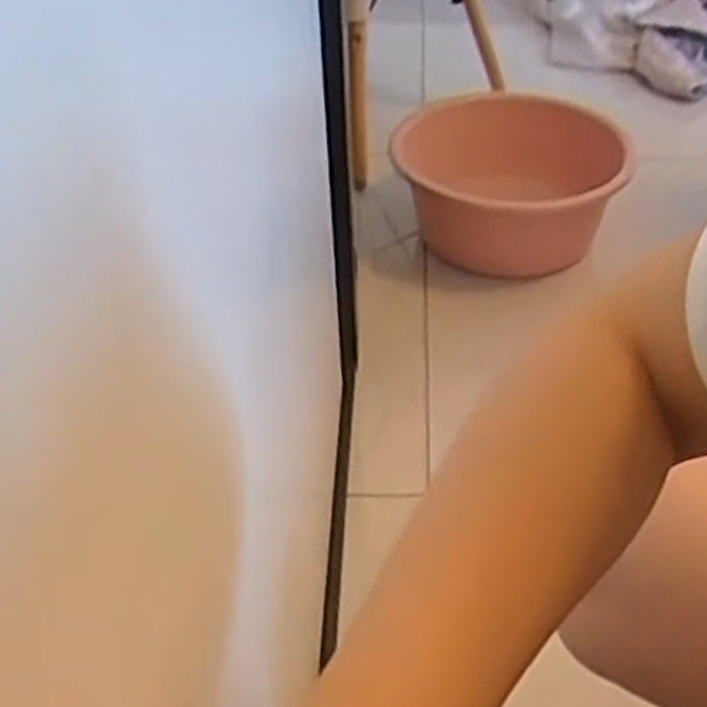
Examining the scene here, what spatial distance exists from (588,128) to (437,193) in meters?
0.348

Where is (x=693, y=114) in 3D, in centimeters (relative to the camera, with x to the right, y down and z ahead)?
(61.5, -43.0, 176.9)

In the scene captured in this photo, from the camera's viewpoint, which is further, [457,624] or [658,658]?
[658,658]

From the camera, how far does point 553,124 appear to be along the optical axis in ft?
5.242

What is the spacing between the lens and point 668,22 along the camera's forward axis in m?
1.944

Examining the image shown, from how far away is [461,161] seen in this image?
5.082ft

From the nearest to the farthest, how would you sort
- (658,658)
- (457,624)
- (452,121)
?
(457,624), (658,658), (452,121)

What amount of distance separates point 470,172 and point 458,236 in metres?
0.164

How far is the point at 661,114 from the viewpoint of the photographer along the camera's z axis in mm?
1773

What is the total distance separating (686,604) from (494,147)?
1119mm

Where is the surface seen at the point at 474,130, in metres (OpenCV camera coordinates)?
(0.191, -0.344, 1.550)

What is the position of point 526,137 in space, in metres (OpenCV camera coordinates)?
(0.279, -0.343, 1.587)

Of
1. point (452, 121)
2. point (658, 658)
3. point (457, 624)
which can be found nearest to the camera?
point (457, 624)

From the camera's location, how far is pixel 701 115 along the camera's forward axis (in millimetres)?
1769

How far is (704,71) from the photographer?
1.845m

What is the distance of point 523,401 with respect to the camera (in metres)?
0.338

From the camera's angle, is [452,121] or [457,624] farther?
[452,121]

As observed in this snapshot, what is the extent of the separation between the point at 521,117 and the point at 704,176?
1.148 feet

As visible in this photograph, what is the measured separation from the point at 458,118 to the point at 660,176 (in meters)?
0.372

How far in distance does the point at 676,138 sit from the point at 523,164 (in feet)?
1.029

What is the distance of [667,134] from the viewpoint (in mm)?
1708

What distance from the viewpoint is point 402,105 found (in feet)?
8.143
